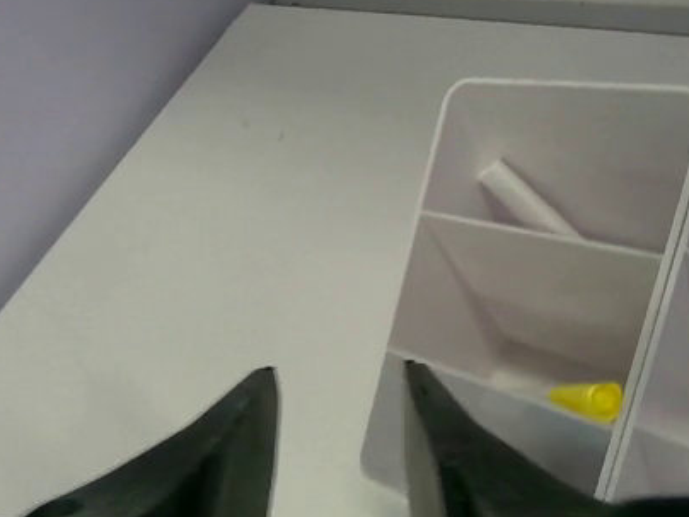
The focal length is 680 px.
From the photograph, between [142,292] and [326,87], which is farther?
[326,87]

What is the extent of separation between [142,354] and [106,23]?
32.7 centimetres

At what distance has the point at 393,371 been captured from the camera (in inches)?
10.41

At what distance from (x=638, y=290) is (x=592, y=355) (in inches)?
2.98

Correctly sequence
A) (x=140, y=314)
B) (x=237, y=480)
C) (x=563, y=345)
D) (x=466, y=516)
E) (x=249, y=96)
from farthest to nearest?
(x=249, y=96) → (x=140, y=314) → (x=563, y=345) → (x=237, y=480) → (x=466, y=516)

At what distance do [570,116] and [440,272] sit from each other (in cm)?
7.9

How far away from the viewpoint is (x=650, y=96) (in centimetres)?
21.2

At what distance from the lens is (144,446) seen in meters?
0.419

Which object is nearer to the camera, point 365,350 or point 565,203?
point 565,203

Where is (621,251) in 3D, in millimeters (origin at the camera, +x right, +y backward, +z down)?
(86, -207, -2)

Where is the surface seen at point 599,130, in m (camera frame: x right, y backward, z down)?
(0.090, -0.237, -0.045)

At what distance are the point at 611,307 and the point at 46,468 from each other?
1.261ft

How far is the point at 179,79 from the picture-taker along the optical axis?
0.686 metres

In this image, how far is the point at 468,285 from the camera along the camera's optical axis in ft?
0.962

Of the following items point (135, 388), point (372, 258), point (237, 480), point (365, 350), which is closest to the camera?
point (237, 480)

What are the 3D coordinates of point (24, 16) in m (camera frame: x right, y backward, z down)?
(-0.267, -0.577, -0.202)

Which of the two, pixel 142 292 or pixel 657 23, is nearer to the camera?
pixel 657 23

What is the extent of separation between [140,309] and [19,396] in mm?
119

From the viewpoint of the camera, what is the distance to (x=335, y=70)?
1.811 ft

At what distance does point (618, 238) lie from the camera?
282mm

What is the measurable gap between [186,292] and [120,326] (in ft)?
0.198

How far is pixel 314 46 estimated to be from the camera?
1.924 feet

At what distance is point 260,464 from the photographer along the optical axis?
0.115m
